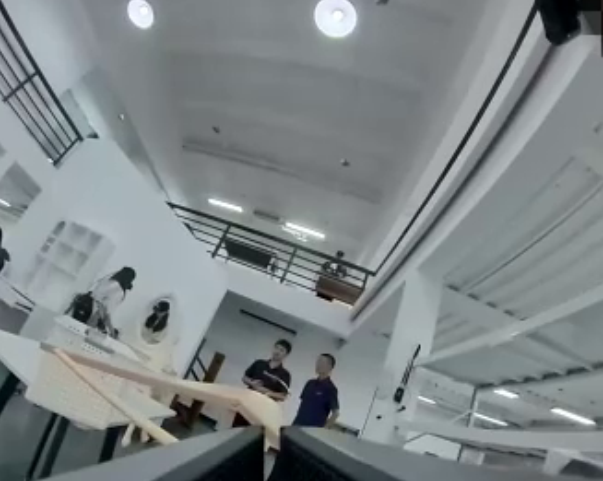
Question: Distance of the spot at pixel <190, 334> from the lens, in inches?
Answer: 110.3 inches.

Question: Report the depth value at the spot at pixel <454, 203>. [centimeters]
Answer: 195.3 centimeters.

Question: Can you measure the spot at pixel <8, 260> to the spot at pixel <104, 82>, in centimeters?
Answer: 385.3 centimeters.

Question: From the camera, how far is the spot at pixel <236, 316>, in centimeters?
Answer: 496.2 centimeters.

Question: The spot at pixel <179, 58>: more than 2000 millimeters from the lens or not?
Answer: Yes.

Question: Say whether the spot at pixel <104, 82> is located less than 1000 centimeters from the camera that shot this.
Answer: Yes.

